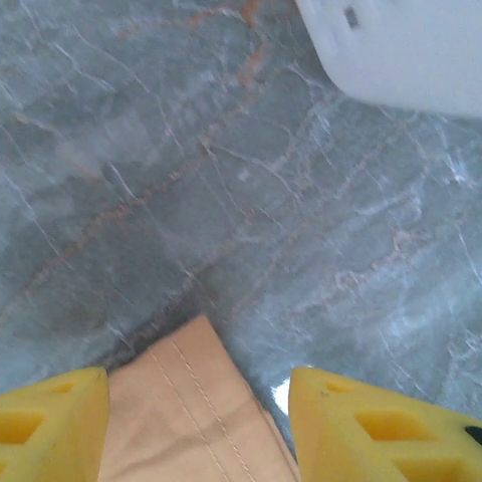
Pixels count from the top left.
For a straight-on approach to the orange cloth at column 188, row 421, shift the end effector 0.00 meters to the left and 0.03 meters down.
